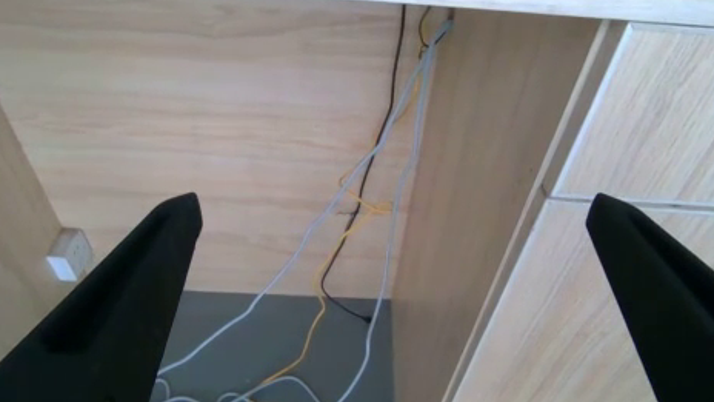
Can you tell if the spot at pixel (x=143, y=74) is closer to the camera than the spot at pixel (x=534, y=355)?
Options: No | Yes

No

How far are the spot at pixel (x=534, y=355) and the spot at pixel (x=102, y=236) from each other?
Options: 58.7 centimeters | 95.3 centimeters

95.3 centimeters

Say whether the spot at pixel (x=102, y=236) sits closer to the lens than the spot at pixel (x=411, y=267) does.
Options: No | Yes

No

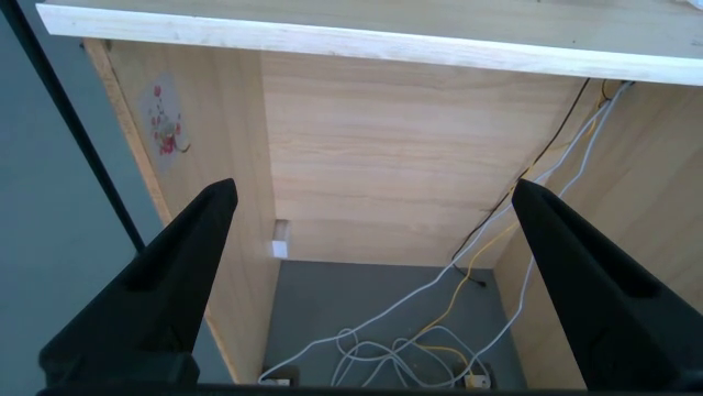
Can you tell if the spot at pixel (x=484, y=213) is closer to the camera than the spot at pixel (x=264, y=58)?
Options: No | Yes

No

How far are the spot at pixel (x=408, y=218) and the spot at pixel (x=173, y=164) from each other?
Options: 78.1 centimeters | 214.5 centimeters | 355.5 centimeters | 129.5 centimeters

78.1 centimeters

Say whether the spot at pixel (x=504, y=323) sits closer to the lens than the spot at pixel (x=664, y=235) does.
Options: Yes | No

No

